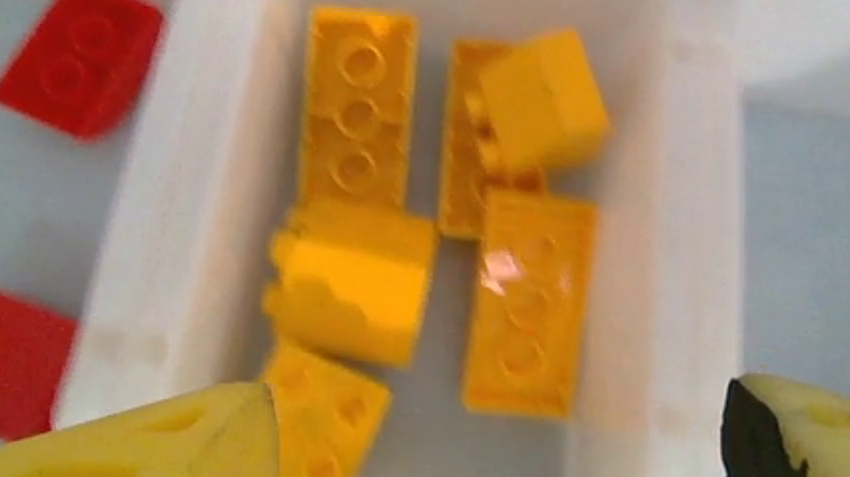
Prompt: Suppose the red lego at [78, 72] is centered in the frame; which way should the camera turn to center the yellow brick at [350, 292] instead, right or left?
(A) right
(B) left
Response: (A)

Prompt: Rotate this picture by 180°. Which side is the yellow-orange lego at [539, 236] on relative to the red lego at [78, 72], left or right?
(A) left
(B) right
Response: (A)

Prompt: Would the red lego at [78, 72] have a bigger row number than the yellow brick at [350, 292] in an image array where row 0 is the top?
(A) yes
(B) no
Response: (B)

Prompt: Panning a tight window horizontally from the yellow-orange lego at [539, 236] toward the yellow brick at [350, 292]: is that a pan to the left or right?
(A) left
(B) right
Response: (A)

